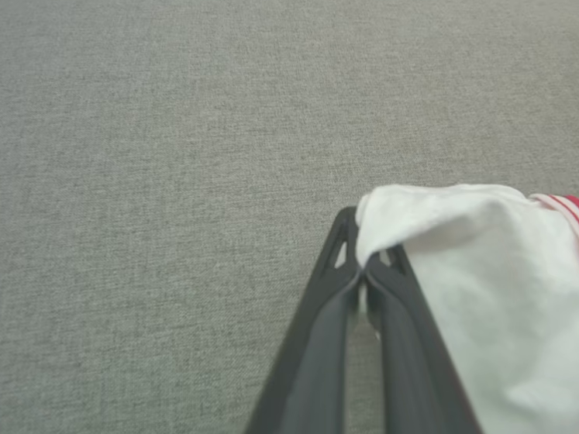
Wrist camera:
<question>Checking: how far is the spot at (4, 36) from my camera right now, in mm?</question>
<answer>240 millimetres</answer>
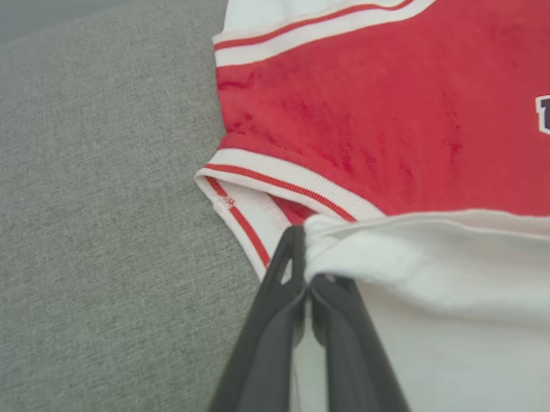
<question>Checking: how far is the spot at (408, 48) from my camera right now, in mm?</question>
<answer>179 millimetres</answer>
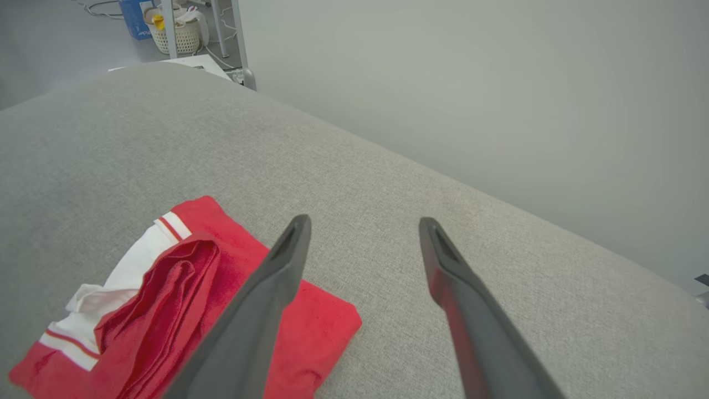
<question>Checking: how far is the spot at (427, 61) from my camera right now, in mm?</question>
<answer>421 millimetres</answer>
